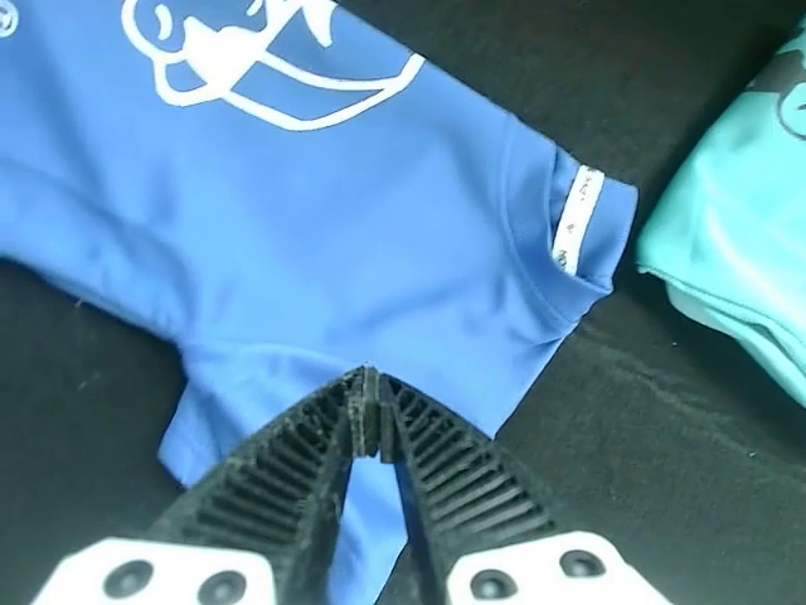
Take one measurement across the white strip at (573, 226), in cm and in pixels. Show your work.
True span ~ 4.4 cm
Edges: (561, 267), (591, 168)
Span in the image = sqrt((591 - 561)**2 + (267 - 168)**2) = 103 px
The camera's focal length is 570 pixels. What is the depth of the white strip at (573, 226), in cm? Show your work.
Depth = focal length * true span / span in the image = 570 * 4.4 / 103 = 24.3 cm
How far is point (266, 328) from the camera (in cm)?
24.4
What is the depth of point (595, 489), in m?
0.274
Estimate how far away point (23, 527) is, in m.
0.246
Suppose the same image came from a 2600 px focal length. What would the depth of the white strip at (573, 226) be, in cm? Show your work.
Depth = focal length * true span / span in the image = 2600 * 4.4 / 103 = 111.1 cm
